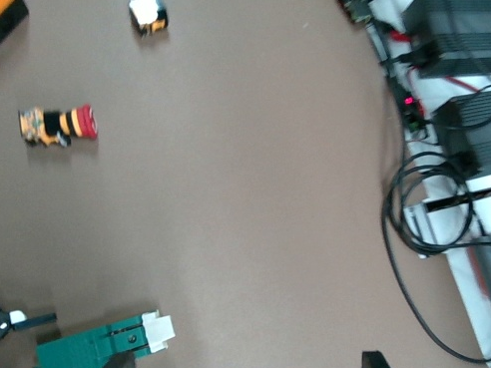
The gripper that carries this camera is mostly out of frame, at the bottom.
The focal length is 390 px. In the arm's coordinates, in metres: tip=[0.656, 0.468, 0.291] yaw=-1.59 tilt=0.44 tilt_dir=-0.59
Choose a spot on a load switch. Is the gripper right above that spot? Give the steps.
Load switch: pixel (102, 347)
Going straight down, the gripper lands at: (197, 339)
Offset right in the image ≈ -0.099 m
Offset up in the image ≈ -0.005 m
Image right, in the arm's axes = (cos(yaw), sin(yaw)) = (cos(-1.59), sin(-1.59)) = (-0.019, -1.000)
Image up, in the arm's axes = (-sin(yaw), cos(yaw)) = (1.000, -0.019)
Move = offset right · image right + offset up · image up = -0.099 · (-0.019, -1.000) + (-0.005) · (1.000, -0.019) = (-0.003, 0.099) m
New position = tip + move = (0.656, 0.468) + (-0.003, 0.099) = (0.653, 0.567) m
Length of the move = √((-0.003)² + 0.099²) = 0.099 m
Lined up (within 0.02 m)? 0.099 ≥ 0.02, so no
